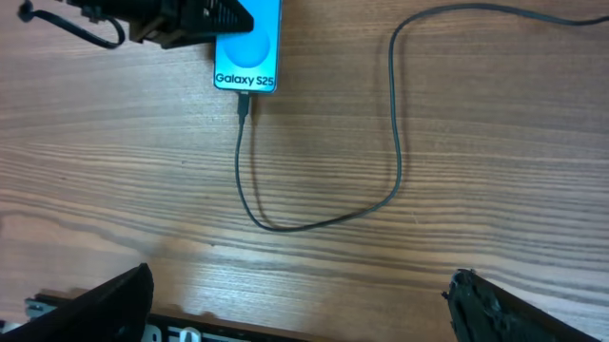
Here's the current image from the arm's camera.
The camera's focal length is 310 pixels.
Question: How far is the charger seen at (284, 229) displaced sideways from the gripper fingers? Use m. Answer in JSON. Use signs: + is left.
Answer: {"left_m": 0.021}

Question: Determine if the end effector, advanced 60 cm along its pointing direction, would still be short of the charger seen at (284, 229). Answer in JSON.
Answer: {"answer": false}

